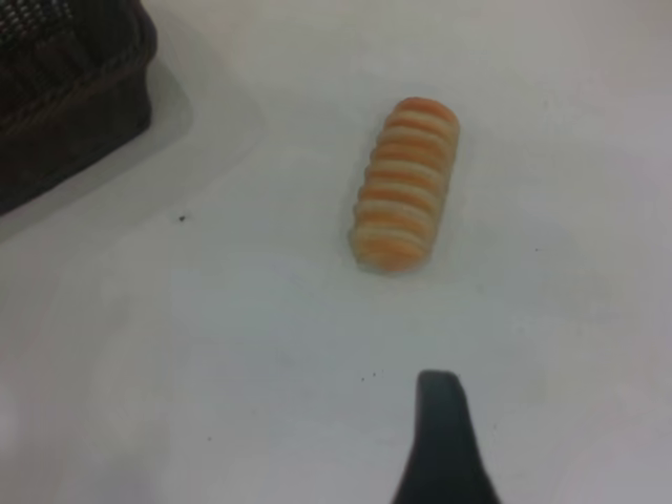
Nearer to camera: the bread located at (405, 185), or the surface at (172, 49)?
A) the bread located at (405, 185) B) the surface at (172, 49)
A
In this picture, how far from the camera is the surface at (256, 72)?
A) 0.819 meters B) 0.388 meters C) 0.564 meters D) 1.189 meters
C
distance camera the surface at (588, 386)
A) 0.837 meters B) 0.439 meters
B
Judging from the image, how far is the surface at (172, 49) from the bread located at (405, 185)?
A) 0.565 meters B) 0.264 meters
B
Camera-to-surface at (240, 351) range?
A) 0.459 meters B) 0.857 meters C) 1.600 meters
A
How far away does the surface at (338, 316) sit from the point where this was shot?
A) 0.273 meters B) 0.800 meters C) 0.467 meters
C
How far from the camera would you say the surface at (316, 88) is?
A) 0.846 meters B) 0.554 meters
B
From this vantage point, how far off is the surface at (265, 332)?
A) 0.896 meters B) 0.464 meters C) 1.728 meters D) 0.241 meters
B
